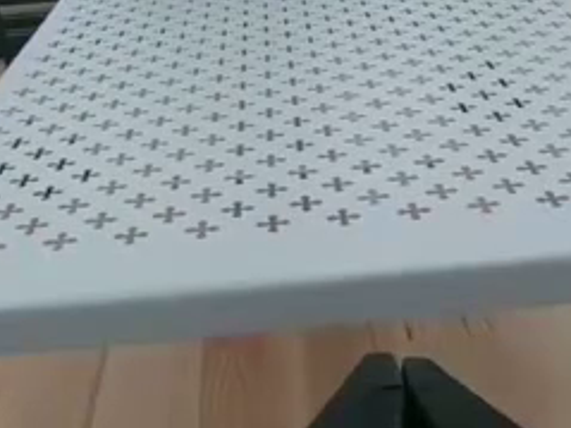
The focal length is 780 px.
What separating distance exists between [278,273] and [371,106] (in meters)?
0.087

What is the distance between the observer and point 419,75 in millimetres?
248

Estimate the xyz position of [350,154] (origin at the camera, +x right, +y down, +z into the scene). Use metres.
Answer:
(0.017, -0.015, 0.204)

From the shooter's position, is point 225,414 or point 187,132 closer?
point 187,132

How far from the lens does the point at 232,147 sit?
0.213 m

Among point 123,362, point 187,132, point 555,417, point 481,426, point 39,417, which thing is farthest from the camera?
point 123,362

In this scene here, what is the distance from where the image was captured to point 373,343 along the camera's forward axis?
35.1cm

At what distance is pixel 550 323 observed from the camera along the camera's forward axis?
0.349m

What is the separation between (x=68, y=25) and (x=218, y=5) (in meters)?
0.061

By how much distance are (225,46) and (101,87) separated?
0.167ft

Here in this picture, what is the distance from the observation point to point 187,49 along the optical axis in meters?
0.286

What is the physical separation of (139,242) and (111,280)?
1.5 centimetres

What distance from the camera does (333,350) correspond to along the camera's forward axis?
0.347m

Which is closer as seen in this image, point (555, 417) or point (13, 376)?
point (555, 417)

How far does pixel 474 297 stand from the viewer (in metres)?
0.158

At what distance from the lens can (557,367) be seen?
324mm

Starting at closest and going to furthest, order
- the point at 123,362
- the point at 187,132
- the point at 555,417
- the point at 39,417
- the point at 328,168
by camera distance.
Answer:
the point at 328,168, the point at 187,132, the point at 555,417, the point at 39,417, the point at 123,362

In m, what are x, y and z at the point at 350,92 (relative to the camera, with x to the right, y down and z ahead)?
(0.020, -0.037, 0.240)

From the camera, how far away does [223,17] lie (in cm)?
31.4

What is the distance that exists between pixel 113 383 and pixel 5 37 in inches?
20.03

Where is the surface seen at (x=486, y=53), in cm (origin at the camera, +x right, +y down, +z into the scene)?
(6.7, -5.3, 25.9)

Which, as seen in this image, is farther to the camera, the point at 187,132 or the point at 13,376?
the point at 13,376

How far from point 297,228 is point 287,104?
2.82 inches
